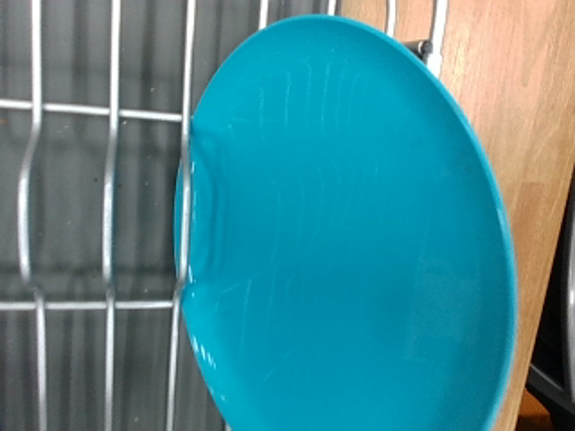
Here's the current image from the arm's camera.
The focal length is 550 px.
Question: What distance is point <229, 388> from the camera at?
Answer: 25.1 centimetres

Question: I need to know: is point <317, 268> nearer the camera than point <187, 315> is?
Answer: yes

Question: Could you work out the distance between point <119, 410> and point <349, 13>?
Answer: 24.0 centimetres

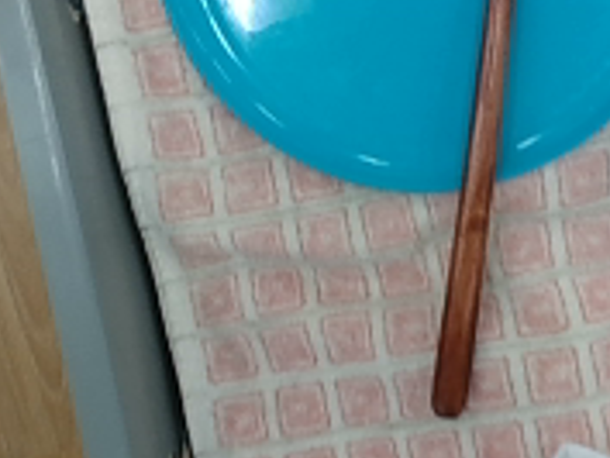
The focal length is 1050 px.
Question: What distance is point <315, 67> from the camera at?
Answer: 34.8 centimetres

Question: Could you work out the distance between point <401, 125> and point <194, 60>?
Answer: 7.1 centimetres

